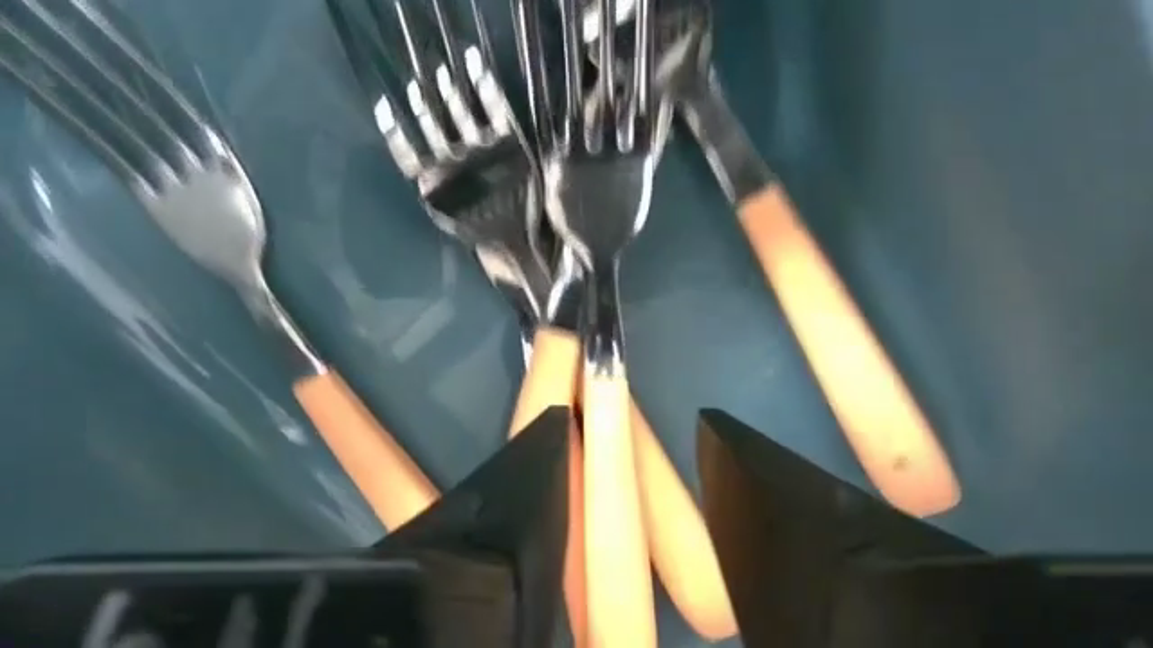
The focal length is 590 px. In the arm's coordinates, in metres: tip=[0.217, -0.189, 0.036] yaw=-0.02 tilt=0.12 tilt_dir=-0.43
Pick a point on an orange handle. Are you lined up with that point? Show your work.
Orange handle: at (878, 414)
Spot straight below the gripper: (619, 385)
Offset right in the picture: about 0.066 m
Offset up in the picture: about -0.016 m
Picture right, in the arm's axes = (cos(yaw), sin(yaw)) = (cos(-0.02), sin(-0.02)) = (1.000, -0.020)
Picture up, in the arm's axes = (-sin(yaw), cos(yaw)) = (0.020, 1.000)
Move = offset right * picture right + offset up * picture up = 0.066 * (1.000, -0.020) + (-0.016) * (0.020, 1.000) = (0.066, -0.017) m
Goal = tip + move = (0.217, -0.189) + (0.066, -0.017) = (0.283, -0.206) m
Distance to move = sqrt(0.066^2 + (-0.017)^2) = 0.068 m
Lined up (within 0.02 m)? 0.068 >= 0.02, so no
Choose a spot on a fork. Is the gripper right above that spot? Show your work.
Fork: at (69, 56)
Spot straight below the gripper: (619, 385)
Offset right in the picture: about -0.108 m
Offset up in the picture: about 0.066 m
Picture right, in the arm's axes = (cos(yaw), sin(yaw)) = (cos(-0.02), sin(-0.02)) = (1.000, -0.020)
Picture up, in the arm's axes = (-sin(yaw), cos(yaw)) = (0.020, 1.000)
Move = offset right * picture right + offset up * picture up = -0.108 * (1.000, -0.020) + 0.066 * (0.020, 1.000) = (-0.107, 0.068) m
Goal = tip + move = (0.217, -0.189) + (-0.107, 0.068) = (0.110, -0.121) m
Distance to move = sqrt((-0.107)^2 + 0.068^2) = 0.127 m
Lined up (within 0.02 m)? 0.127 >= 0.02, so no
